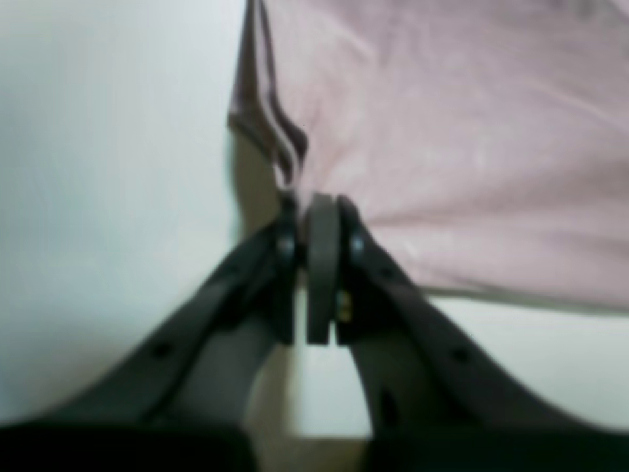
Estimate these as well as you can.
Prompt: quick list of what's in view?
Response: pinkish cloth, black gripper fingers, pale surface

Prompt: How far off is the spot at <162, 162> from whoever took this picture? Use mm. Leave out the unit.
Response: 122

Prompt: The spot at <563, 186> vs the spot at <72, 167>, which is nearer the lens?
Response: spot at <72, 167>

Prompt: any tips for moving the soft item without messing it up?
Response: grip the edge firmly, lift slowly, avoid bunching

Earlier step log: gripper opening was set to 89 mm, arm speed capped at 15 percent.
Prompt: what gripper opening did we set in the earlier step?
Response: The gripper opening was set to 89 mm.

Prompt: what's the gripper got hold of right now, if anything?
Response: The gripper's black fingers are at the edge of a pale pinkish cloth and seem to be pinching it.

